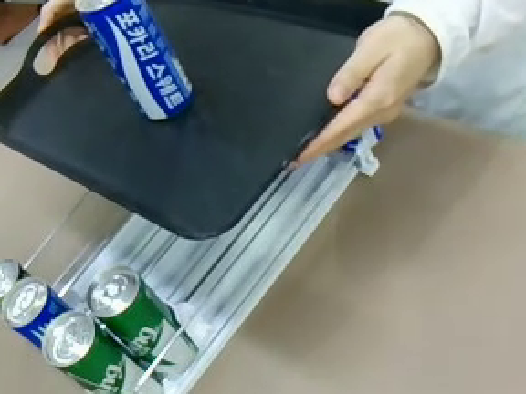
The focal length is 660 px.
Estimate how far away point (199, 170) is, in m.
0.546
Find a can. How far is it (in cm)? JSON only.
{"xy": [121, 22], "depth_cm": 51.7}
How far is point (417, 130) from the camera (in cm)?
71.7
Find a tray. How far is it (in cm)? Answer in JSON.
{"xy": [263, 48], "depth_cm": 61.5}
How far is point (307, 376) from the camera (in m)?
0.604
